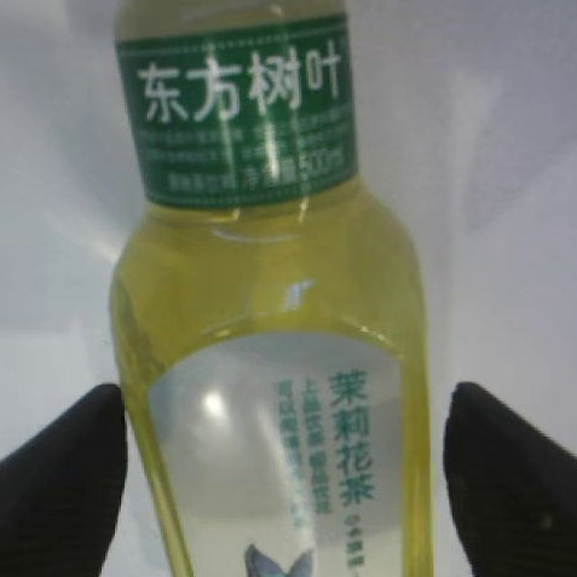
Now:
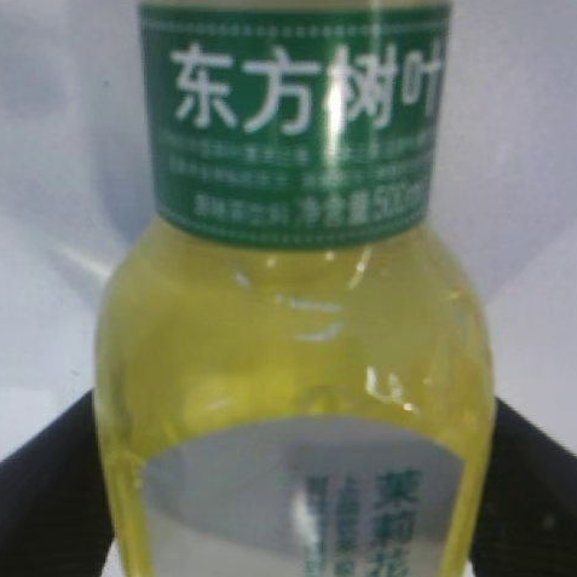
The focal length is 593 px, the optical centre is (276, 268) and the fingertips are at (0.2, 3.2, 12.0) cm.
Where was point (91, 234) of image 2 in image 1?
[102, 222]
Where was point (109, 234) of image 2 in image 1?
[115, 227]
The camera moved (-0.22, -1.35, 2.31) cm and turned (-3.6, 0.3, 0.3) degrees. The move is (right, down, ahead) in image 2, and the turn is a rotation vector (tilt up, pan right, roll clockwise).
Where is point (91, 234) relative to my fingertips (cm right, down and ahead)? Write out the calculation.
Match in image 1: (102, 222)
Lens distortion: small
Corrected for the turn = (102, 222) rotated by (3.6, -0.3, -0.3) degrees = (97, 185)
Shift in y = 185 − 234 = -49 px
Pixels from centre = 185 − 268 = -83 px
Depth = (focal length × move down − pixels from centre × move ahead) / shift = (593 × (-1.35) − (-83) × 2.31) / (-49) = (-800.55 − (-191.73)) / (-49) = -608.82 / (-49) = 12.4 cm
Right of the camera = (x − centre x) × depth / focal length = (91 − 276) × 12.4 / 593 = -3.9 cm
Down from the camera = (y − centre y) × depth / focal length = (234 − 268) × 12.4 / 593 = -0.7 cm
From the fingertips = (right, down, depth) − fingertips = (-3.9, -0.7, 12.4) − (0.2, 3.2, 12.0) = (-4.1, -3.9, 0.4) cm
Between the fingers? no
